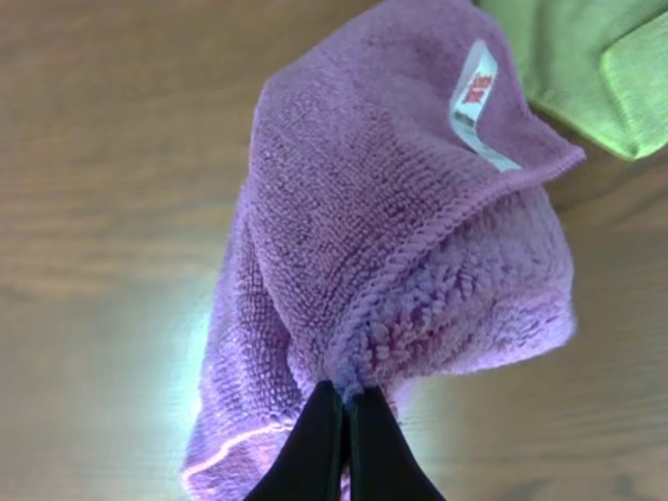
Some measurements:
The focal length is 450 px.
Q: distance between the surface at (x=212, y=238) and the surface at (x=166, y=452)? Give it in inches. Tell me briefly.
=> ~7.1 inches
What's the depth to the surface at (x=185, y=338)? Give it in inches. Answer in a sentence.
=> It's roughly 13.3 inches from the lens.
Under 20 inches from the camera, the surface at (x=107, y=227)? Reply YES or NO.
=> YES
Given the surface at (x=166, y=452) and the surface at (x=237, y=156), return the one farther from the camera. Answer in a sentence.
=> That's the surface at (x=166, y=452).
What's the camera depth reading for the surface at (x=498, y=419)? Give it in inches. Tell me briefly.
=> Roughly 12.8 inches.
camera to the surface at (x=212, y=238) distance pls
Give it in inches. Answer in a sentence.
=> It's about 12.6 inches away.
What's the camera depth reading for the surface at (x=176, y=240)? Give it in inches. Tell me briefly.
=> 12.7 inches or so.
